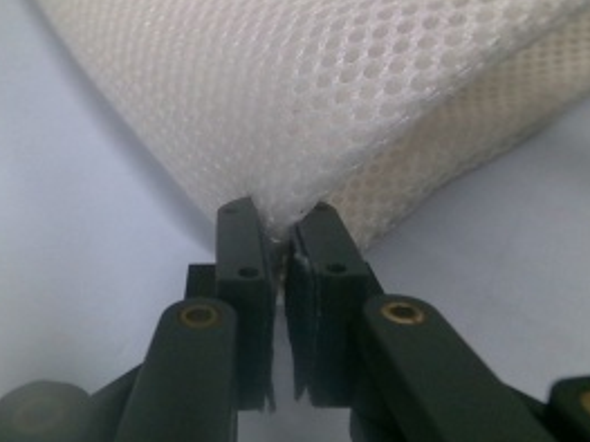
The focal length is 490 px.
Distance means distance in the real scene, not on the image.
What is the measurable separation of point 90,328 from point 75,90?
8.9 centimetres

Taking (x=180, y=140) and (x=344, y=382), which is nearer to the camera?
(x=344, y=382)

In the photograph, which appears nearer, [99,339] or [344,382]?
[344,382]

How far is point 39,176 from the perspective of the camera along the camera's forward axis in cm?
15.2

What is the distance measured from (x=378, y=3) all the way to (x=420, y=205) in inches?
2.94

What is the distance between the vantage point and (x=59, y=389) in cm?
5.8

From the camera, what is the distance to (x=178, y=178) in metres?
0.14

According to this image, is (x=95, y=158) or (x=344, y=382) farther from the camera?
(x=95, y=158)

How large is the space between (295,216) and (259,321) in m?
0.03

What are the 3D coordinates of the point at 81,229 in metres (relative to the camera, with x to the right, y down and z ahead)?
(-0.067, 0.003, 0.146)

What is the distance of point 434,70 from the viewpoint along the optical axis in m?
0.09

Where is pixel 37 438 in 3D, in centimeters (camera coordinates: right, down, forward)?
(-2.8, 2.4, 5.1)

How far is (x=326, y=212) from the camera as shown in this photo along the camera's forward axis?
0.10 meters

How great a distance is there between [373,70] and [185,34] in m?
0.06

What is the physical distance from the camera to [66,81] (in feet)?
0.56

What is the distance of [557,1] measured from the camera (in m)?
0.09

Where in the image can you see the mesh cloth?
(339, 63)

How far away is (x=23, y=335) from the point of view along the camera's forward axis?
130 mm
